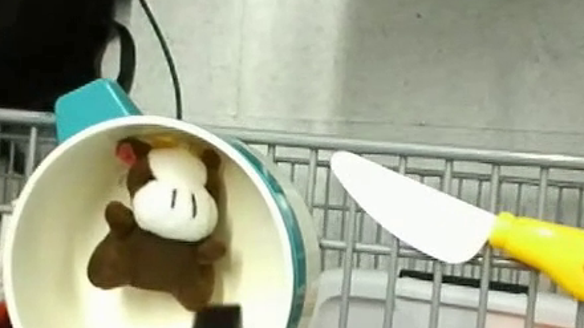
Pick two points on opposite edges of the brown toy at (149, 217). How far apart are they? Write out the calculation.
Real size ≈ 4.6 cm
Endpoints: (107, 207), (215, 233)
Size in the image = sqrt((215 - 107)^2 + (233 - 207)^2) = 111 px
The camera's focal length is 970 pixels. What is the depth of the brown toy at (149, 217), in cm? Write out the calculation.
Distance = focal length * real size / size in the image = 970 * 4.6 / 111 = 40.2 cm
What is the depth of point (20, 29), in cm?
107.8
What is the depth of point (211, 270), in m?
0.425
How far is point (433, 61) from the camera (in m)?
1.151
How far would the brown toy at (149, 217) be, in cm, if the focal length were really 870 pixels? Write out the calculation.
Distance = focal length * real size / size in the image = 870 * 4.6 / 111 = 36.1 cm
